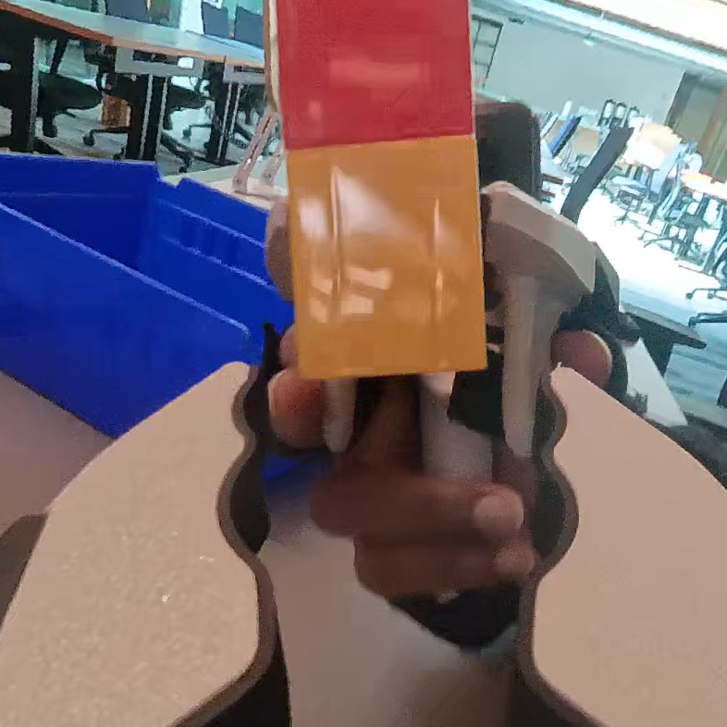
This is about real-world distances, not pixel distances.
<question>I want to know how far the point at (x=520, y=463) is from the point at (x=368, y=84).</question>
<answer>Roughly 132mm.</answer>
<question>how far away is the point at (x=141, y=381) from the camera in this shot</question>
<answer>Roughly 391mm.</answer>
<question>Find the distance between the point at (x=293, y=699) and the camera.</question>
<answer>Roughly 278mm.</answer>
